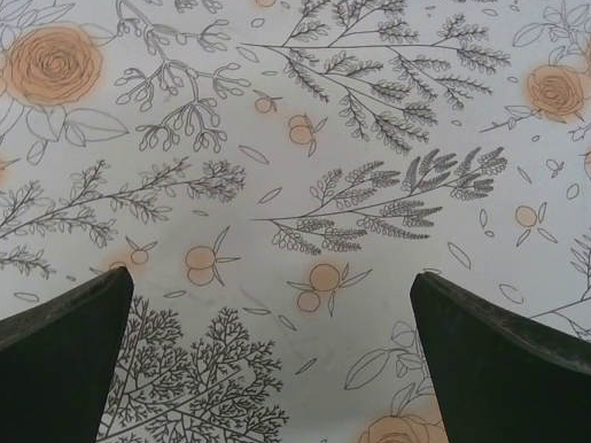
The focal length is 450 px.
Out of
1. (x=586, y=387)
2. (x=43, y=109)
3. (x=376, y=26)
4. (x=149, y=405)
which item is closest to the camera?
(x=586, y=387)

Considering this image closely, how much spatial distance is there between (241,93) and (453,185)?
0.097m

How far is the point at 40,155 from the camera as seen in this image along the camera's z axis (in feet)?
0.566

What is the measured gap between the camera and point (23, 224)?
0.540 feet

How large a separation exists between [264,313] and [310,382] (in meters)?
0.029

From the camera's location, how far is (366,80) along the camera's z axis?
200 millimetres

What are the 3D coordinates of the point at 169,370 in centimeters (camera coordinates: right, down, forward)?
(-4.5, 5.3, 15.7)

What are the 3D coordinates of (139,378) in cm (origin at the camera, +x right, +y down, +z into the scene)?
(-5.5, 5.5, 15.5)

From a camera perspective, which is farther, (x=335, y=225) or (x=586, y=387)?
(x=335, y=225)

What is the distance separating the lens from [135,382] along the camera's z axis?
0.507 ft

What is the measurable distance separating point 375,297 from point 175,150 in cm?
9.8

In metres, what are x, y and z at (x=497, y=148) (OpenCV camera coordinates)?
(0.087, -0.032, 0.199)

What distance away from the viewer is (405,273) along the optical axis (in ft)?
0.584

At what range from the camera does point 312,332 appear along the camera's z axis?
0.549 feet

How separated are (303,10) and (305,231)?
10.4cm

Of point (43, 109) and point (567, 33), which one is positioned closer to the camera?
point (43, 109)

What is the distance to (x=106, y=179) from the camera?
17.3cm

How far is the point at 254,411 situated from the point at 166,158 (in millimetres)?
101

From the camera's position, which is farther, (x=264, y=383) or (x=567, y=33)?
(x=567, y=33)

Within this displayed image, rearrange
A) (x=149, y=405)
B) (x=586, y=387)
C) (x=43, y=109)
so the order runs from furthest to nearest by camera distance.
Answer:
(x=43, y=109) > (x=149, y=405) > (x=586, y=387)

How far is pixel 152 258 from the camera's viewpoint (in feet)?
0.549

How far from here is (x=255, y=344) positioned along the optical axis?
0.163 m

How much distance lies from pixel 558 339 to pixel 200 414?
0.115 meters
